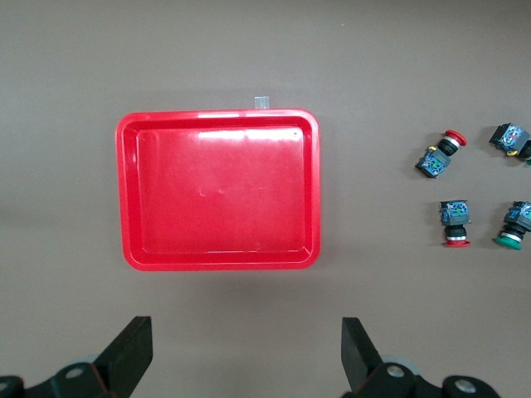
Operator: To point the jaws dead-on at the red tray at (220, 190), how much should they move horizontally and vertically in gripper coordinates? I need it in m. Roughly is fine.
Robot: left: 0.07 m, up: 0.05 m
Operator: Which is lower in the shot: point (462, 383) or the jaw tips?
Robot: point (462, 383)
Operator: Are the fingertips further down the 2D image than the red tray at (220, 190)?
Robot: yes
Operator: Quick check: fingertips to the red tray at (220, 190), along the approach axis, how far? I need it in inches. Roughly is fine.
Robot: 16 in
